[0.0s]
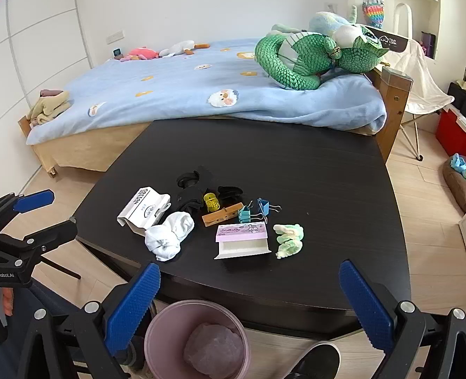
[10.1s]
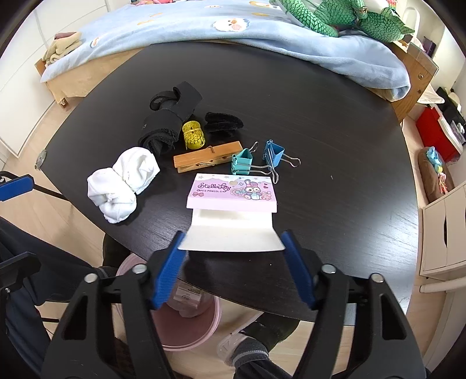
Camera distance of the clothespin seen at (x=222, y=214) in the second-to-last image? 29.7 cm.
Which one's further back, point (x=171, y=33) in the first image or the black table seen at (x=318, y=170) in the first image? Point (x=171, y=33) in the first image.
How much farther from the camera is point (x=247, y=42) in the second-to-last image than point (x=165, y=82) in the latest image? 101.4 cm.
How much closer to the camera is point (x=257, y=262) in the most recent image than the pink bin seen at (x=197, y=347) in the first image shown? 32.4 cm.
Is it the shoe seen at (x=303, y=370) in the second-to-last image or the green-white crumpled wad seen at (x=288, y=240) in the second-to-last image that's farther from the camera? The shoe.
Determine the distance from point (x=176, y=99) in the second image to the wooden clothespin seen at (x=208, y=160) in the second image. 7.9 cm.
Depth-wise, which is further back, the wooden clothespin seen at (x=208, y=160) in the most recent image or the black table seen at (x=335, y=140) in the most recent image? The black table.
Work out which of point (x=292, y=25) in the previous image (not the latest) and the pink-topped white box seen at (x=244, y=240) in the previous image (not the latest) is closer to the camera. The pink-topped white box seen at (x=244, y=240) in the previous image (not the latest).
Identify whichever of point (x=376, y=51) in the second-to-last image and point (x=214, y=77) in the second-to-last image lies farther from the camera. Point (x=214, y=77) in the second-to-last image.
